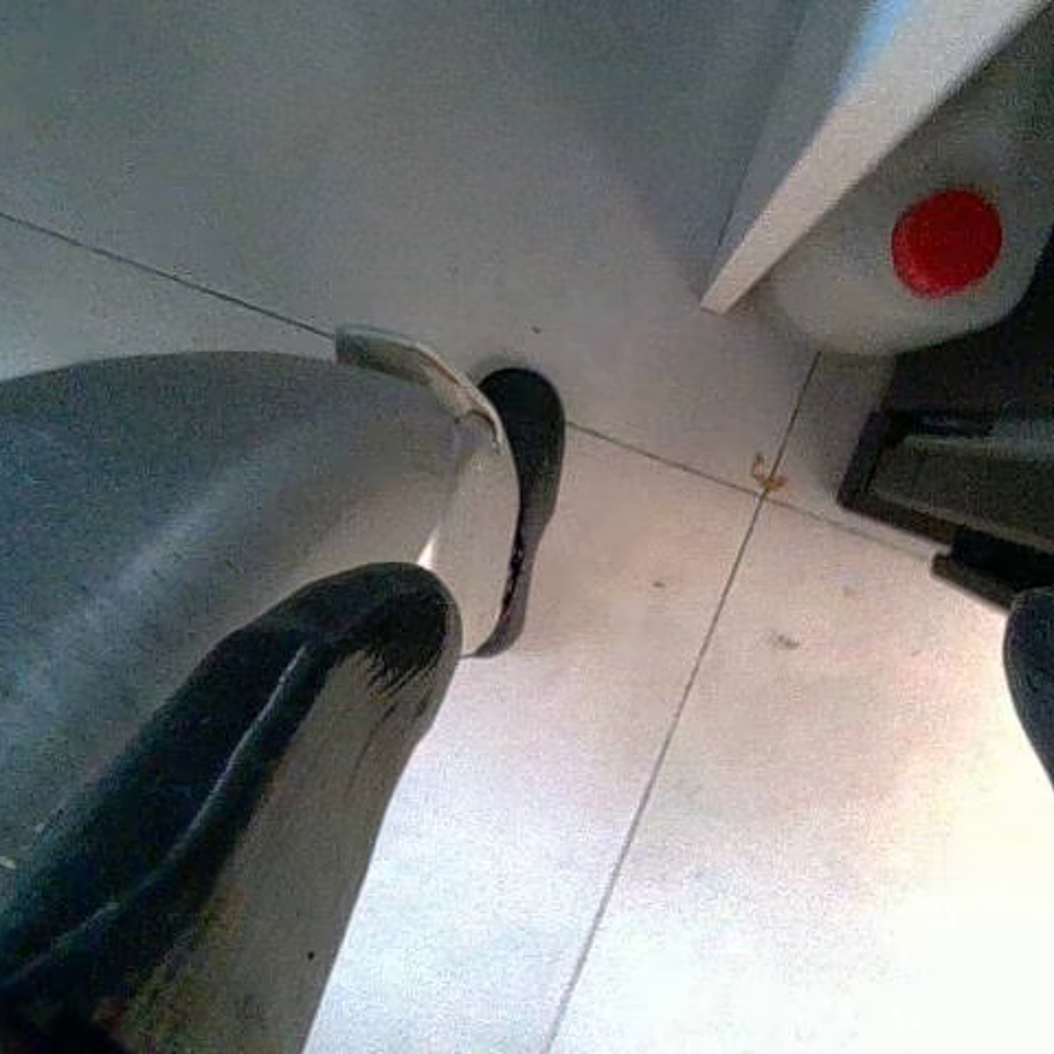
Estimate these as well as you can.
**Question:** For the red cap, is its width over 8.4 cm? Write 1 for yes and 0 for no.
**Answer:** 0

